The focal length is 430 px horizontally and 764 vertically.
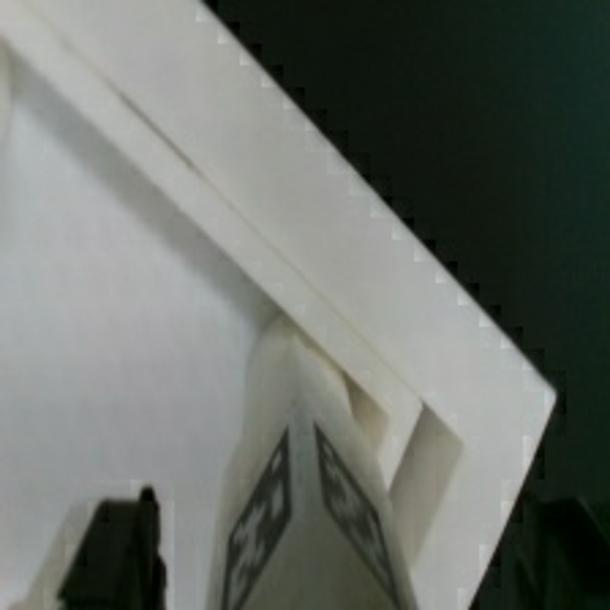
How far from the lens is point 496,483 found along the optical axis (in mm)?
125

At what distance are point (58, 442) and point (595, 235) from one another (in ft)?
0.599

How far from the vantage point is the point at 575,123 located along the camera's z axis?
13.9 cm

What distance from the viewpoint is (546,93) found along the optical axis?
137mm

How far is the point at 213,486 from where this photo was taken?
0.148m

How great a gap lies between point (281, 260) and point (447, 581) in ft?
0.244

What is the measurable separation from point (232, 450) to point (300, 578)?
0.280ft

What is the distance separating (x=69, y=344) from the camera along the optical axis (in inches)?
5.41

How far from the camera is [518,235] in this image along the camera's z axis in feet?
0.468

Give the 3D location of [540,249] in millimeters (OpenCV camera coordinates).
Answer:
(77, -10, 144)

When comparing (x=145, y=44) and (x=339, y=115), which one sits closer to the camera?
(x=145, y=44)

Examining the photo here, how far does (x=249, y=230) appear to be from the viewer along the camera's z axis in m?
0.109

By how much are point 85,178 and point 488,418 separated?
0.124 meters

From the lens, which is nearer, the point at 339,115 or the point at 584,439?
the point at 339,115

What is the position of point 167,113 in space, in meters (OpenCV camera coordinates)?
(-0.034, -0.025, 0.104)

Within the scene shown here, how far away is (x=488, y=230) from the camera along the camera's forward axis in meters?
0.142

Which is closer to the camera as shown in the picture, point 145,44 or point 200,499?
point 145,44

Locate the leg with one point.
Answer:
[314,505]
